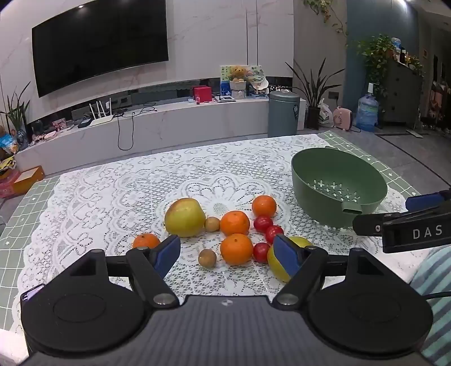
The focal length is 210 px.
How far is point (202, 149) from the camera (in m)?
0.622
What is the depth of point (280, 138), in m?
0.678
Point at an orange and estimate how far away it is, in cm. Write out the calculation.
Pixel: (235, 248)
Endpoints: (222, 256), (251, 242)
Apparent span = √((251 - 222)² + (256 - 242)²) = 32 px
Physical span ≈ 4.5 cm
Distance = focal length × physical span / apparent span = 210 × 4.5 / 32 = 29.5 cm
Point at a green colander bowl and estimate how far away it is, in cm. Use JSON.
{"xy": [335, 186], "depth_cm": 43.8}
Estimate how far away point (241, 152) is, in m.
0.596
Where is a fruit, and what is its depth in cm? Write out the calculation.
Pixel: (185, 216)
Endpoints: (164, 217), (205, 217)
Apparent span = 205 - 164 = 41 px
Physical span ≈ 6.4 cm
Distance = focal length × physical span / apparent span = 210 × 6.4 / 41 = 32.8 cm
